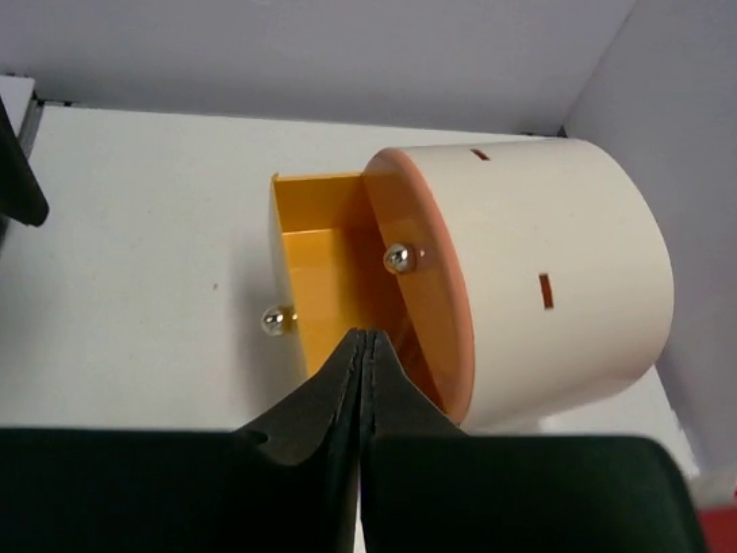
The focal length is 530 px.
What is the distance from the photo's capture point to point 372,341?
134 millimetres

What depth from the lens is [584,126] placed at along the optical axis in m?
0.759

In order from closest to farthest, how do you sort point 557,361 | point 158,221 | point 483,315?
point 483,315
point 557,361
point 158,221

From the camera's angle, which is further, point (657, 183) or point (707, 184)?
point (657, 183)

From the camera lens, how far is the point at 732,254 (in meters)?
0.515

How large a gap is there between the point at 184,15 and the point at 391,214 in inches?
16.02

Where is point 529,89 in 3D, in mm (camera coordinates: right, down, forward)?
(231, -268, 752)

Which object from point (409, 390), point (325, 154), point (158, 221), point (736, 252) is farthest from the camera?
point (325, 154)

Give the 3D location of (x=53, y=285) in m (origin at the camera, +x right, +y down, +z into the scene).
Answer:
(-0.311, 0.010, 0.532)

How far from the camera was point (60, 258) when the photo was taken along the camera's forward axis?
1.802ft

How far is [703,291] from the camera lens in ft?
1.804

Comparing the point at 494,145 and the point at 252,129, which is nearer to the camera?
the point at 494,145

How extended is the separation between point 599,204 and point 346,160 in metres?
0.384

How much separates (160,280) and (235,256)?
0.265 ft

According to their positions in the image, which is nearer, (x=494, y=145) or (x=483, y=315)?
(x=483, y=315)

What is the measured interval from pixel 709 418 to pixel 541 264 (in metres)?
0.362

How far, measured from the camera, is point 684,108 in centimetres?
57.7

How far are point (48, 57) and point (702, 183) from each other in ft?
2.503

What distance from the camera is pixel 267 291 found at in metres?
0.567

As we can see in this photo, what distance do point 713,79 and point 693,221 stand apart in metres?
0.149

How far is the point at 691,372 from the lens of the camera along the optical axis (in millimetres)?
564

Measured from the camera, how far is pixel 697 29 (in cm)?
56.1

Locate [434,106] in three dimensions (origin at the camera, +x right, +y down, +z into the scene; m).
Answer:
(0.096, -0.245, 0.761)
